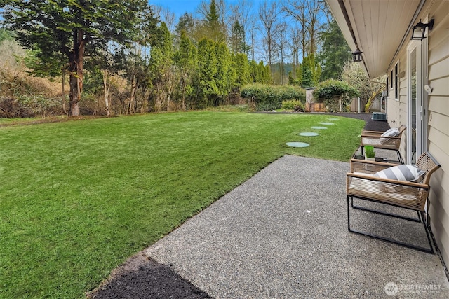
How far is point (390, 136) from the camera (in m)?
4.246
